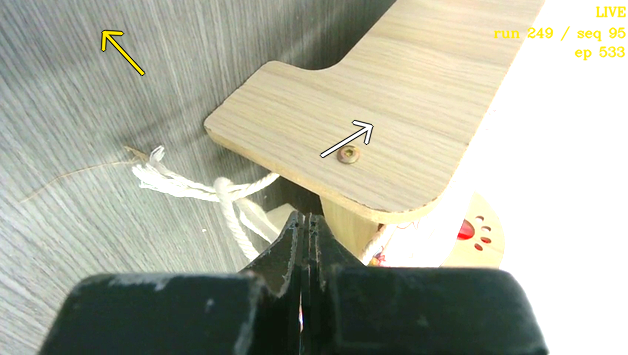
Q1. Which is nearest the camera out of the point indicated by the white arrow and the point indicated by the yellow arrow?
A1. The point indicated by the yellow arrow.

